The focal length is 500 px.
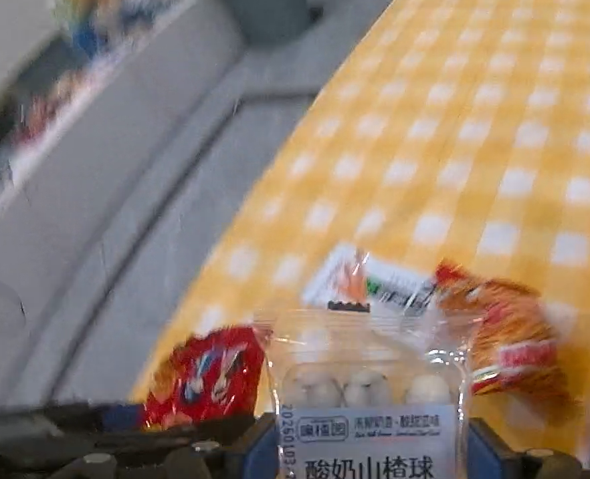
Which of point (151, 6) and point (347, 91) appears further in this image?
point (151, 6)

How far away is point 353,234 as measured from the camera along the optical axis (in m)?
0.40

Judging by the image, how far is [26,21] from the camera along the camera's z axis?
4.620 ft

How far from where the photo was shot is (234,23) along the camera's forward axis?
1737mm

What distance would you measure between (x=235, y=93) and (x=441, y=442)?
1513mm

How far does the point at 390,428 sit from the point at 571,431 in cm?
19.1

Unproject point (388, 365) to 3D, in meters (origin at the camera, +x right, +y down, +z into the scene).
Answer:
(0.023, 0.031, 0.121)

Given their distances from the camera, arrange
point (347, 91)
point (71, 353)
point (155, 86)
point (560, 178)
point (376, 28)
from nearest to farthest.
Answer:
point (560, 178)
point (347, 91)
point (376, 28)
point (71, 353)
point (155, 86)

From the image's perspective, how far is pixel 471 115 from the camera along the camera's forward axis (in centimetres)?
43.3

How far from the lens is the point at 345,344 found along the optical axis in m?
0.13

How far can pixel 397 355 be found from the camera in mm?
122

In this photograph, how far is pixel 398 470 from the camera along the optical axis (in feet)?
0.36

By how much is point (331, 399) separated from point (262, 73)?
1.53 meters

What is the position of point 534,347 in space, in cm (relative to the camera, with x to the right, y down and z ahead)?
(12.6, 5.6, 24.0)

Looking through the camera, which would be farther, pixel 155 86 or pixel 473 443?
pixel 155 86

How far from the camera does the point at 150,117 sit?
1.55 meters

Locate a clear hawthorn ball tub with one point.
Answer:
(369,447)

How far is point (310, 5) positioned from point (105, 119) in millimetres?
884
